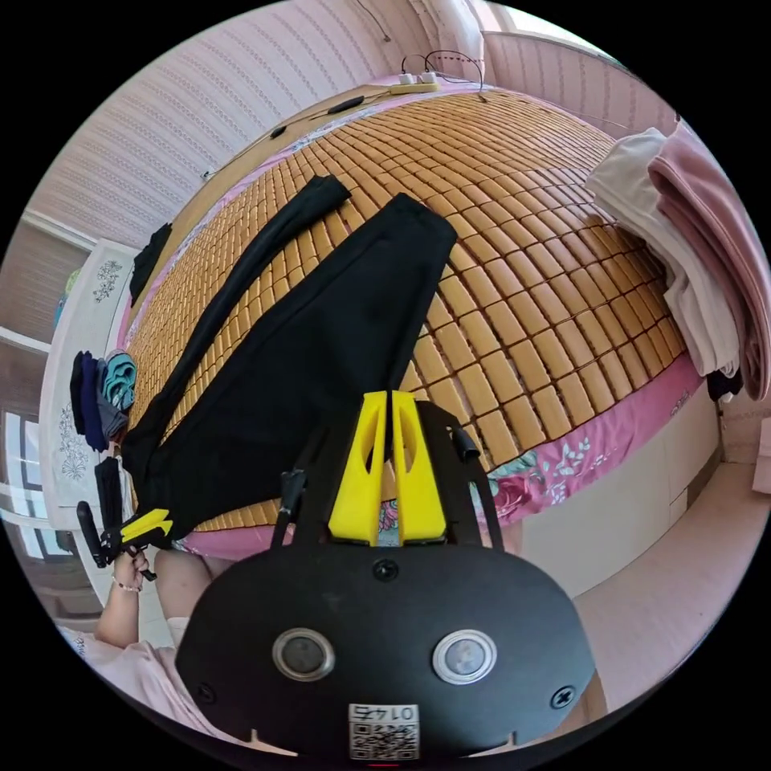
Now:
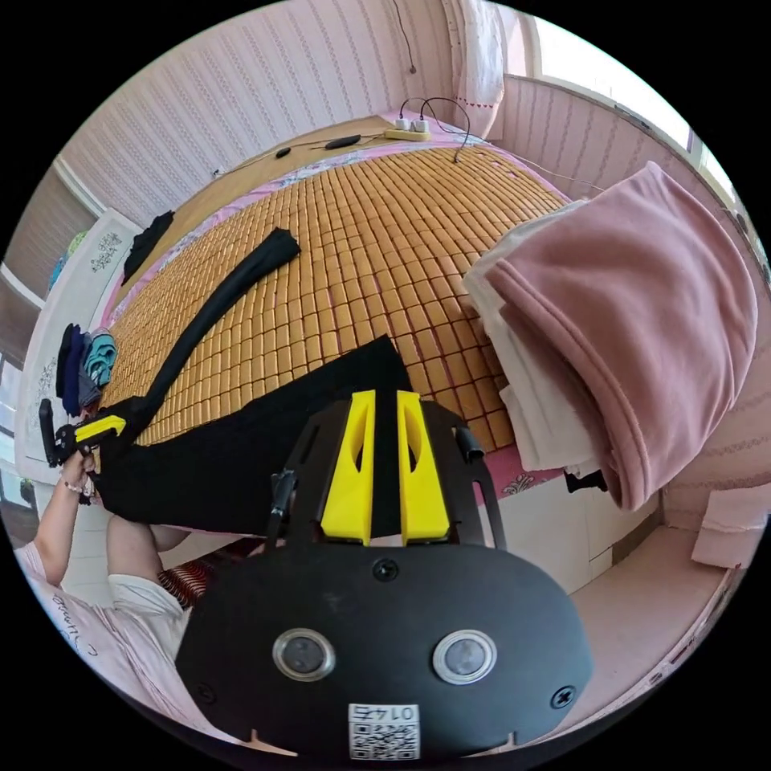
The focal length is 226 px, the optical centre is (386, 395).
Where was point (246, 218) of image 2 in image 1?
[264, 183]
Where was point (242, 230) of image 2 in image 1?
[264, 192]
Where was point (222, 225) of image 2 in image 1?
[234, 200]
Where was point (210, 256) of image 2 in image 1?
[229, 228]
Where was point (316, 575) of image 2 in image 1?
on the gripper
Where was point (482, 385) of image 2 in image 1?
[643, 292]
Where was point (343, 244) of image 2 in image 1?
[415, 165]
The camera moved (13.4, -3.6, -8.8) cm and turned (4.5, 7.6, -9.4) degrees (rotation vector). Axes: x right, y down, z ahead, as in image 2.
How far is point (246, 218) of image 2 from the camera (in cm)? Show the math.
Match in image 1: (264, 183)
Lens distortion: too large to triangulate
Depth by eye ≈ 45.2 cm
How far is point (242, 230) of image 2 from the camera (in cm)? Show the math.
Match in image 1: (264, 192)
Lens distortion: too large to triangulate
Depth by eye ≈ 43.1 cm
